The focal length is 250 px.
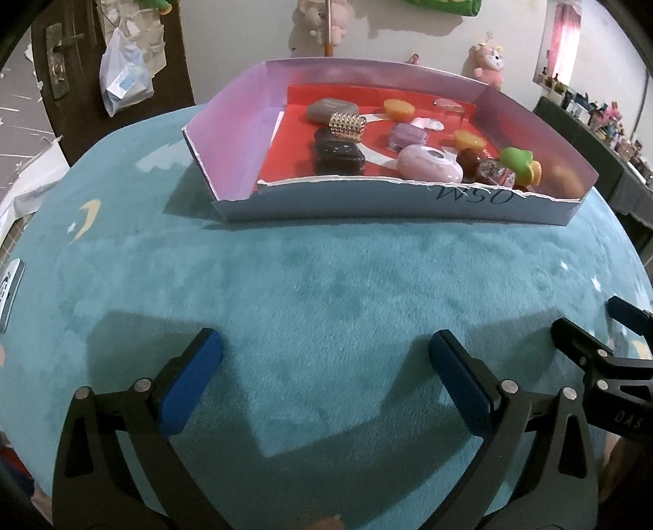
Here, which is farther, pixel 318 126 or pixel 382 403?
pixel 318 126

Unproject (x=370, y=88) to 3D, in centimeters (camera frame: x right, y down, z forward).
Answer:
(5.7, -21.1, 25.4)

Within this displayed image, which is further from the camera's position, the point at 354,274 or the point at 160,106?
the point at 160,106

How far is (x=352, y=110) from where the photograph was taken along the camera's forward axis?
0.756ft

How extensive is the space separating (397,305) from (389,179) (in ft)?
0.20

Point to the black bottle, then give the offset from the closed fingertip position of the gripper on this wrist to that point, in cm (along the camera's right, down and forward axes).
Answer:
[338, 157], offset (1.0, -10.2, 2.5)

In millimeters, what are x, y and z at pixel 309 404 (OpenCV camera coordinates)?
(-6, 60, 93)

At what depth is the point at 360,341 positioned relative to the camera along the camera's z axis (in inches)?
4.32

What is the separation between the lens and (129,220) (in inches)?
6.29

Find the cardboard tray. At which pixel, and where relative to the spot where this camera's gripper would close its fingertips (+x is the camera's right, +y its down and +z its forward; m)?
[367, 204], offset (0.024, -0.066, 0.007)

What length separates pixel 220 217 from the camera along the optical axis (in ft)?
0.52

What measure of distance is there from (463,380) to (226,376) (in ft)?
0.32

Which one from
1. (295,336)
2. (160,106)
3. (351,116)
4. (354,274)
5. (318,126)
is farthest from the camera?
(160,106)

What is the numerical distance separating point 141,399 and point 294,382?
0.06m

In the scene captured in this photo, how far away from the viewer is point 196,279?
0.422 feet

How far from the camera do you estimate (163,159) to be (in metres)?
0.22

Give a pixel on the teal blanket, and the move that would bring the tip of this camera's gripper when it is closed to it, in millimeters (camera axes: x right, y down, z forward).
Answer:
(326, 293), offset (2, -18, -6)

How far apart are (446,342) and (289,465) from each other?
0.08 meters

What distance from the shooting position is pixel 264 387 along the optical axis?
97mm

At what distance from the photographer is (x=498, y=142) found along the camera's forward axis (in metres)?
0.24
